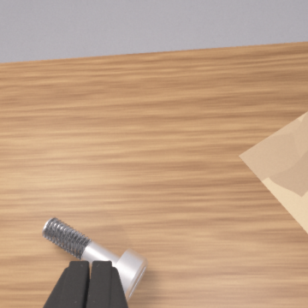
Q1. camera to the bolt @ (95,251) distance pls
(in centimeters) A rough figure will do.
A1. About 22 centimeters.

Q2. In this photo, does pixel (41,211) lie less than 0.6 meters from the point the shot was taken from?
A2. Yes.

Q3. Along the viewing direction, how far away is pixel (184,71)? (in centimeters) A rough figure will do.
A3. About 31 centimeters.

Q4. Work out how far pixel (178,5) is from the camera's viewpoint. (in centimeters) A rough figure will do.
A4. About 163 centimeters.

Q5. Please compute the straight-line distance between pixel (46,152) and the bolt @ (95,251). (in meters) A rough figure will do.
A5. About 0.10 meters.

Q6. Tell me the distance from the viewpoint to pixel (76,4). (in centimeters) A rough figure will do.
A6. About 166 centimeters.

